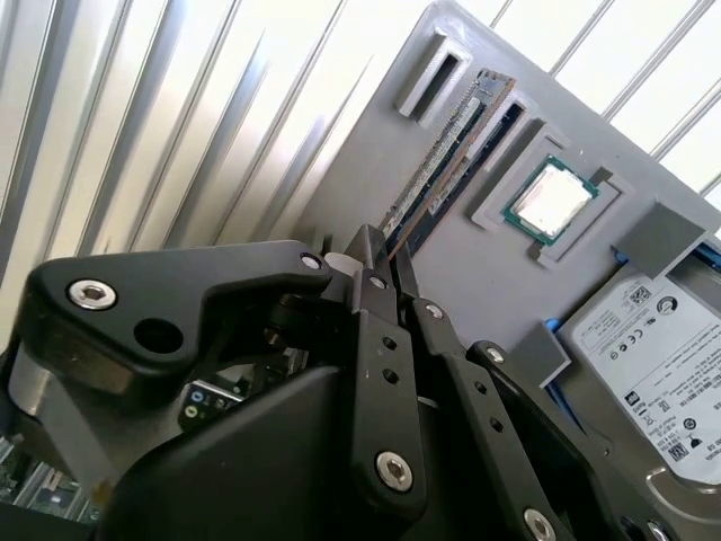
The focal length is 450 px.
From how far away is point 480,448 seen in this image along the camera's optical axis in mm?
75

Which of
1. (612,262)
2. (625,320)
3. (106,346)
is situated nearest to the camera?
(106,346)

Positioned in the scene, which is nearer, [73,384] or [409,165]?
[73,384]

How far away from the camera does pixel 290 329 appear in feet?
0.348

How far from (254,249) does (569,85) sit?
19.1 cm

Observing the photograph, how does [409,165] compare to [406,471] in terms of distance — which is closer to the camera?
[406,471]

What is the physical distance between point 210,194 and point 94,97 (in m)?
0.069

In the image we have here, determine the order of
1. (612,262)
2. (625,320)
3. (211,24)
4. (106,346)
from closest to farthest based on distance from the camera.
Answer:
(106,346)
(211,24)
(625,320)
(612,262)

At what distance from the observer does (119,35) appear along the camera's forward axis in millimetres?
200

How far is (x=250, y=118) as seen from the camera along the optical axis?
21.9cm

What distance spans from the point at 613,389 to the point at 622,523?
0.561 feet

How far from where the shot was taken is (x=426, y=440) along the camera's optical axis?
0.081m

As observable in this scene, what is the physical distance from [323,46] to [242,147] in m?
0.062

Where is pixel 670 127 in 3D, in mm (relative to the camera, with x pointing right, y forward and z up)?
(162, 229, 74)

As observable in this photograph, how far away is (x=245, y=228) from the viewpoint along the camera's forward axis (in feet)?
0.809

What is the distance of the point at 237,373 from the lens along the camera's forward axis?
301mm

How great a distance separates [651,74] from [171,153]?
0.242 metres

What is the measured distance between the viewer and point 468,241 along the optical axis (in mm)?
250

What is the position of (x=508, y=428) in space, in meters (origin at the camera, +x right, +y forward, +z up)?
(0.028, 0.084, -0.030)

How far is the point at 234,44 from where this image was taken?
20.3 centimetres

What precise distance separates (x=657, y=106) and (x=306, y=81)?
0.176 metres

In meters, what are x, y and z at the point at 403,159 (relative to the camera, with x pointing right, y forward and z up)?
(0.023, 0.226, 0.056)

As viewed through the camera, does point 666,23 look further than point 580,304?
No
